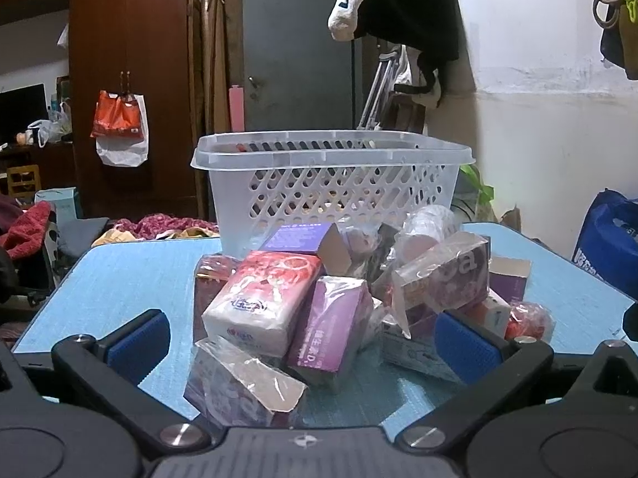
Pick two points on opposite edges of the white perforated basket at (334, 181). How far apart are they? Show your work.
Actual size ≈ 24.5 cm
Edge pixels: (212, 196), (452, 199)
Apparent size = √((452 − 212)² + (199 − 196)²) = 240 px
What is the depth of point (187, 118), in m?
2.32
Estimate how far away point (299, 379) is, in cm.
23.7
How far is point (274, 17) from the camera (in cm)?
249.5
